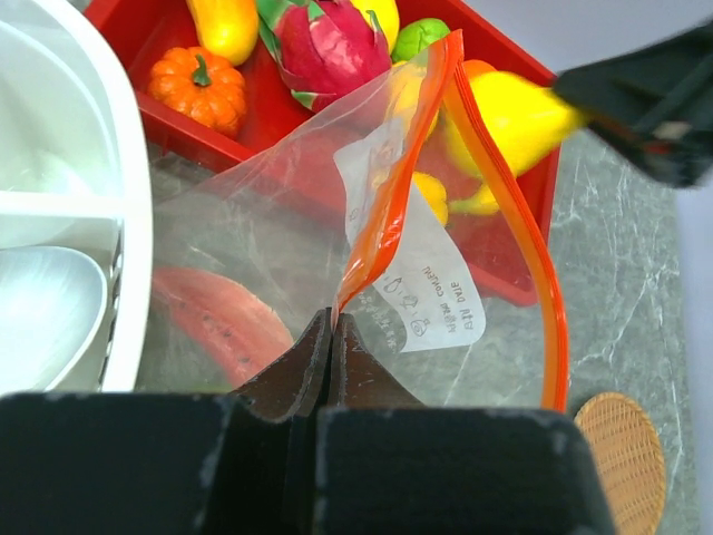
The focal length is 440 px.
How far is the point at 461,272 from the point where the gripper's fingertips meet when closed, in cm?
7.5

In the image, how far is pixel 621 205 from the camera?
0.658 meters

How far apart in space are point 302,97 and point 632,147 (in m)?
0.261

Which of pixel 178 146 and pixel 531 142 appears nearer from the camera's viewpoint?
pixel 531 142

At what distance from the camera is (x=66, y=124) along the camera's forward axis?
261 mm

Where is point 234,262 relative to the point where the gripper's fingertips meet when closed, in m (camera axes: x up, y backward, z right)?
(0.024, -0.183, -0.086)

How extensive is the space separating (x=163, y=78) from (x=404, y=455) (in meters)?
0.367

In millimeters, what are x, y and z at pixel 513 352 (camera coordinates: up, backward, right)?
(-95, -502, 183)

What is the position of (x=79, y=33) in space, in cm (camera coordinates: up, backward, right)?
(11.1, -20.3, -13.0)

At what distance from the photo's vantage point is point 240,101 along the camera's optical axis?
0.355 metres

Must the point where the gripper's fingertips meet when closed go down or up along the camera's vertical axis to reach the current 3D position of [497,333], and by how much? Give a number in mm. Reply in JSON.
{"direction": "down", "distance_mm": 55}

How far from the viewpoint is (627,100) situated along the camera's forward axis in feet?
0.838

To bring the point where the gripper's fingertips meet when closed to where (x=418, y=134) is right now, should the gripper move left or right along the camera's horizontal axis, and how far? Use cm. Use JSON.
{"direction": "right", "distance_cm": 2.6}

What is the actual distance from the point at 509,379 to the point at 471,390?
58 millimetres

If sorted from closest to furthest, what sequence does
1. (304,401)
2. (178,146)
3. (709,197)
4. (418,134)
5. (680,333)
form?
1. (304,401)
2. (418,134)
3. (178,146)
4. (680,333)
5. (709,197)

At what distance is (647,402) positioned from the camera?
596 mm

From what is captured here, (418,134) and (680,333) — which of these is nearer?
(418,134)

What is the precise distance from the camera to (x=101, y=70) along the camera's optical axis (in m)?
0.205

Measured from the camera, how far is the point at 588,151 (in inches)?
25.51

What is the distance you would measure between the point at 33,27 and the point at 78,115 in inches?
1.78

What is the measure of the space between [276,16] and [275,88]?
0.205ft

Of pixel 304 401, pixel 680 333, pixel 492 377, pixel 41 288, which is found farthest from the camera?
pixel 680 333

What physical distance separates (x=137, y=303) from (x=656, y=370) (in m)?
0.693

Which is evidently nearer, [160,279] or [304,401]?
[304,401]

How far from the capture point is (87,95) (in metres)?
0.225

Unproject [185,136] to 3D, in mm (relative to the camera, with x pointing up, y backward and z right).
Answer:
(94, -306, -120)

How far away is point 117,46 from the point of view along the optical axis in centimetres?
32.6
